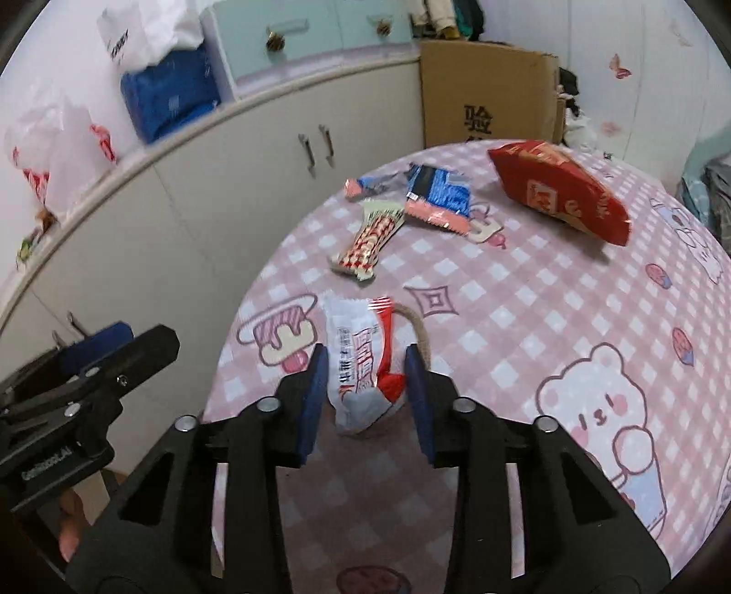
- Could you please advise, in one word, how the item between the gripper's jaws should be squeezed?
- Gently
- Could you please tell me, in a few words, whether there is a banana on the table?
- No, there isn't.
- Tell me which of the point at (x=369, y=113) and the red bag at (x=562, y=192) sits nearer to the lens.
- The red bag at (x=562, y=192) is the nearer one.
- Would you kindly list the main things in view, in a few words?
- Small packets, patterned tablecloth, cardboard box, cabinets, plastic bags
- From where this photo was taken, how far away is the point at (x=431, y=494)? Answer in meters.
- Somewhere near 0.091 meters.
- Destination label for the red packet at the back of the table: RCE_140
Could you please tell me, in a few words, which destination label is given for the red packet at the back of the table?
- RCE_140
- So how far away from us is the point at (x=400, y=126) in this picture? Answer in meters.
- 0.882 meters.
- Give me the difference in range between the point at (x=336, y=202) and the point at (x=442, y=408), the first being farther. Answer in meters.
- by 0.160 meters
